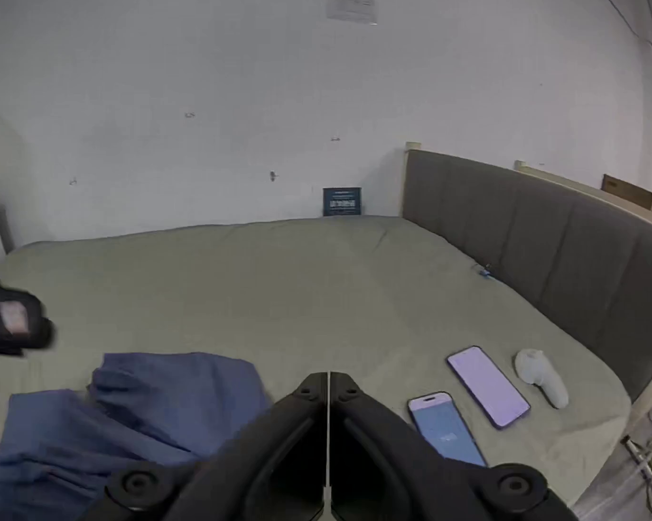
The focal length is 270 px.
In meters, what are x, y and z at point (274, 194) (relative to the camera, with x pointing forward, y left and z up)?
(1.128, 0.225, 0.284)

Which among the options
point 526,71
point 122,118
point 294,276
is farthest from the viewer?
point 526,71

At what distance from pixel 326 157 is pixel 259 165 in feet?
0.946

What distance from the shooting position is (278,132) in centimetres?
102.0

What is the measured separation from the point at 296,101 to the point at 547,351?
115.5 cm

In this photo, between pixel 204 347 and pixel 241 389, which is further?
pixel 204 347

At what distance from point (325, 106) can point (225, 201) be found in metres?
0.583

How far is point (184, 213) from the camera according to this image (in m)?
1.061

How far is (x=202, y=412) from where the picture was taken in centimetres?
31.8

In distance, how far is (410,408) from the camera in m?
0.346

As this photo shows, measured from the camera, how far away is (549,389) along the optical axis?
0.318 m

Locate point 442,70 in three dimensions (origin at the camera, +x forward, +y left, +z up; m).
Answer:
(1.018, -0.560, 0.925)

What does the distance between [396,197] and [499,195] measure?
0.681 metres

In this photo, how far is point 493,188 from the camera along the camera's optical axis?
0.625m

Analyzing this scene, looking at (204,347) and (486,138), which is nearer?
(204,347)

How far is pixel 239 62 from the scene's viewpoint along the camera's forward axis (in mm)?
850

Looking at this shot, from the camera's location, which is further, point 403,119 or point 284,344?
point 403,119

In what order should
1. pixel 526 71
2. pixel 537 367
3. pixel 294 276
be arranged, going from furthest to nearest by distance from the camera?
pixel 526 71 > pixel 294 276 > pixel 537 367

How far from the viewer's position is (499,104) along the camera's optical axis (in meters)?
1.138

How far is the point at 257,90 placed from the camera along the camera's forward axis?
921mm

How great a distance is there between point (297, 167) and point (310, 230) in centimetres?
30.0

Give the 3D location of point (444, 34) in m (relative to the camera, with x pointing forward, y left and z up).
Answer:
(0.932, -0.580, 1.112)

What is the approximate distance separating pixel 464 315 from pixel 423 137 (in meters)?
0.971
